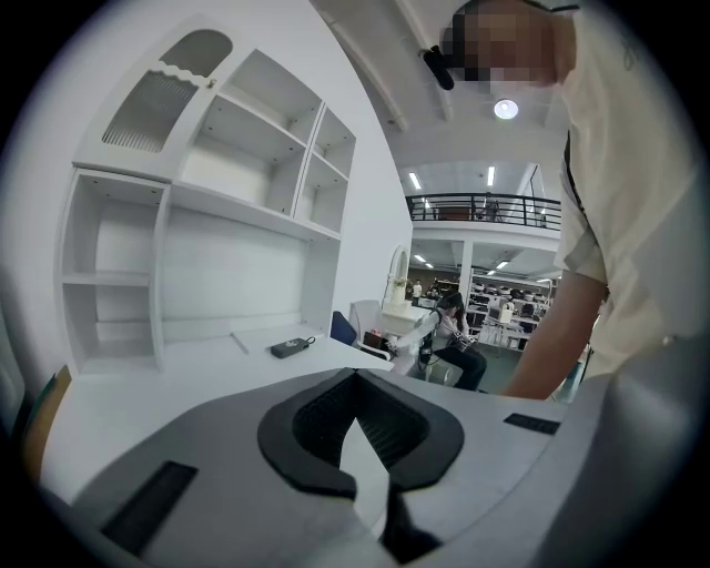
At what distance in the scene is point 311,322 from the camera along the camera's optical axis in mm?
925

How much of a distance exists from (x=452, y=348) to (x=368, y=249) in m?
1.28

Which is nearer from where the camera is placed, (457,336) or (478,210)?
(457,336)

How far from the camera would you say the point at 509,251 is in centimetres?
389.9

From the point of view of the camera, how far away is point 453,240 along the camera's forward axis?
150.38 inches

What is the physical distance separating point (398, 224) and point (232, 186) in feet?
6.25

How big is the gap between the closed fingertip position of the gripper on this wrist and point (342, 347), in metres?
0.70

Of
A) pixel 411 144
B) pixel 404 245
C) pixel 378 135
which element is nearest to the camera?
pixel 378 135

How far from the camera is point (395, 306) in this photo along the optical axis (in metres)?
1.96

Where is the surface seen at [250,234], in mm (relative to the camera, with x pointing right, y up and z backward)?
(-482, 225, -676)

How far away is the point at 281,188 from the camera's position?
0.63 m

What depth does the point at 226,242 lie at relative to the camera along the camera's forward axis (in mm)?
598

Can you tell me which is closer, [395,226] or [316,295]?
[316,295]

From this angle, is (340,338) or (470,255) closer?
(340,338)

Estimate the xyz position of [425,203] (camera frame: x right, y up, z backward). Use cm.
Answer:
(198.6, 227.9, -427.7)

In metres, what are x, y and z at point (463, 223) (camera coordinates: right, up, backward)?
(2.698, 1.510, -3.634)

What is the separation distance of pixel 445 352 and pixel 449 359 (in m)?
0.09

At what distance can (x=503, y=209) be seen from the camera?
3.39 meters

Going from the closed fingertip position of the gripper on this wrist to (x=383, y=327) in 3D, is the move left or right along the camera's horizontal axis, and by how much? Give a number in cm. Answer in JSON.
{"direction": "right", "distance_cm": 29.5}

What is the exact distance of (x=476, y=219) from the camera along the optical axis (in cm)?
368.6

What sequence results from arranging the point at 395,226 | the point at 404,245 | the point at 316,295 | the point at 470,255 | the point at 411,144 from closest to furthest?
the point at 316,295
the point at 395,226
the point at 404,245
the point at 470,255
the point at 411,144

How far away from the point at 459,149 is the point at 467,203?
1.72 meters

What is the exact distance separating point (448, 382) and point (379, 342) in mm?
1186

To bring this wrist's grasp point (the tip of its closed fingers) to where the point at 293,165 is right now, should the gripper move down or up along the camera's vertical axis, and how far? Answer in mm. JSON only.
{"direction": "up", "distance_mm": 549}

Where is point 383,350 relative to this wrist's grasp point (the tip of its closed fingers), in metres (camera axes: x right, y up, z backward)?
(0.233, -0.522, -1.268)

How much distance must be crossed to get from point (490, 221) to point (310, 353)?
190.75 inches

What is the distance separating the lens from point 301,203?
0.86 meters
